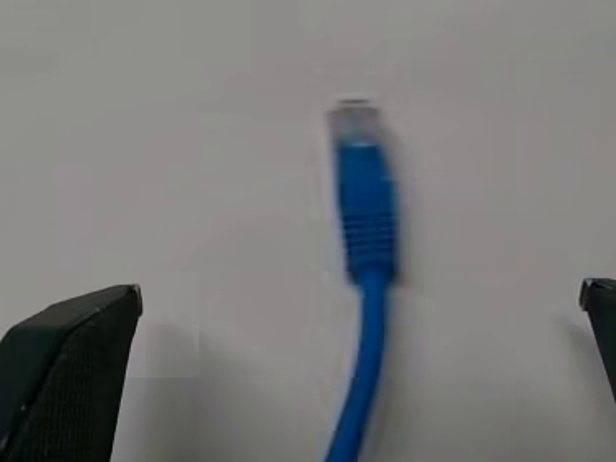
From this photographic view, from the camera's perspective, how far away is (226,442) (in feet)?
0.341

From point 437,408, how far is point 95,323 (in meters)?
0.058

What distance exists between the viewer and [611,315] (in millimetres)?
95

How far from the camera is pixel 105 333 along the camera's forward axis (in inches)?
3.32

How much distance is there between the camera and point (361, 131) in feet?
0.485

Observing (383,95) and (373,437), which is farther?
(383,95)

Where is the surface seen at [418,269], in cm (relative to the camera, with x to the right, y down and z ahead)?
(2.1, 0.7, 12.6)

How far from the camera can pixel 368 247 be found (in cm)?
12.4

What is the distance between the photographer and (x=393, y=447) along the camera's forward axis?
0.344 ft

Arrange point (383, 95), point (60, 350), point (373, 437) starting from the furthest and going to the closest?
1. point (383, 95)
2. point (373, 437)
3. point (60, 350)

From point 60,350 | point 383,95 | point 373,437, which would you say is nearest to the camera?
point 60,350

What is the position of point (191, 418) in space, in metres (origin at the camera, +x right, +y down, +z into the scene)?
(-0.019, 0.031, 0.106)

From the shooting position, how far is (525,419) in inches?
4.09

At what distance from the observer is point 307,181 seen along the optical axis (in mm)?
140

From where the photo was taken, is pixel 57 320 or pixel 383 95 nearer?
pixel 57 320

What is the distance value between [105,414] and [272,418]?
3.3 centimetres

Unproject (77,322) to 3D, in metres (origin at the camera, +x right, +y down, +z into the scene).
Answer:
(-0.027, 0.011, 0.077)

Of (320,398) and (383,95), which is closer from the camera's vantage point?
(320,398)

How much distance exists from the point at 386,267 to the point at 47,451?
0.236 ft

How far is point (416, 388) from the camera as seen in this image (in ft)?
0.363

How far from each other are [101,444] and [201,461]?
0.082ft

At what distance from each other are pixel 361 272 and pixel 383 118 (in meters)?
0.045
